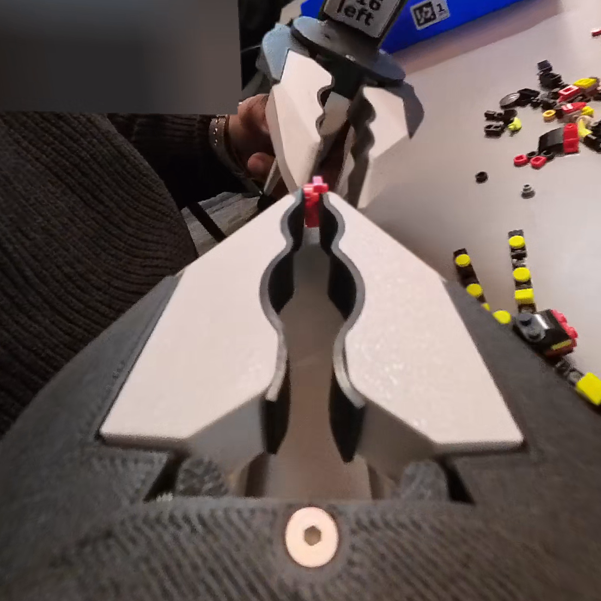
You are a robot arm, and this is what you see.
- farther of the spot at (263, 0) and the spot at (495, 401): the spot at (263, 0)
- the spot at (274, 432) camera depth: 80 mm
- the spot at (97, 165) to the spot at (263, 0) dist: 893 mm
- depth reading for the spot at (164, 360): 79 mm
- camera-to-spot at (520, 384) distance: 74 mm
